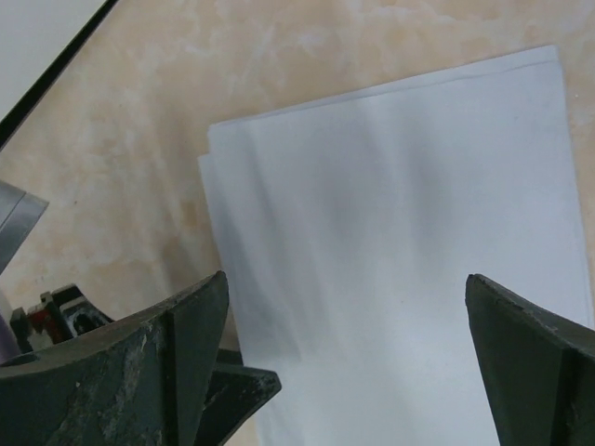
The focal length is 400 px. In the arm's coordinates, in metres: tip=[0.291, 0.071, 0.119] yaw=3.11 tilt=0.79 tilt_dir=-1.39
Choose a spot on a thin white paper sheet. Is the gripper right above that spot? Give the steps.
Thin white paper sheet: pixel (387, 190)
Going straight down, the gripper lands at: (383, 242)
Error right in the picture ≈ 0.002 m
Error up in the picture ≈ 0.032 m
Picture right, in the arm's axes = (cos(yaw), sin(yaw)) = (cos(3.11), sin(3.11)) = (-1.000, 0.032)
Picture up, in the arm's axes = (-sin(yaw), cos(yaw)) = (-0.032, -1.000)
Move = error right × picture right + error up × picture up = 0.002 × (-1.000, 0.032) + 0.032 × (-0.032, -1.000) = (-0.003, -0.032) m
New position = tip + move = (0.291, 0.071) + (-0.003, -0.032) = (0.288, 0.039) m
Length of the move = √((-0.003)² + (-0.032)²) = 0.032 m
Lined up (within 0.02 m)? 0.032 ≥ 0.02, so no
